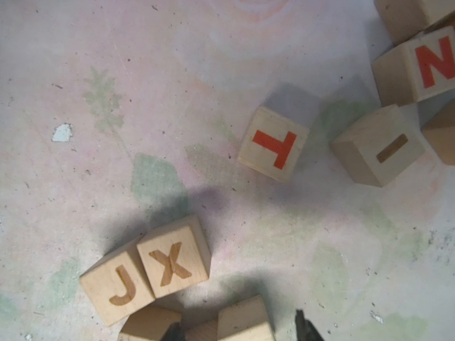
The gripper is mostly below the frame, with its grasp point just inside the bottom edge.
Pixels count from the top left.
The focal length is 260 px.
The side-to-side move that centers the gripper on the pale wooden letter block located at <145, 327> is 0.054 m to the left.
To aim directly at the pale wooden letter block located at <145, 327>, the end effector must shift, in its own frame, down.
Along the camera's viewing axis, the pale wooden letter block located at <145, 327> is 0.150 m out.
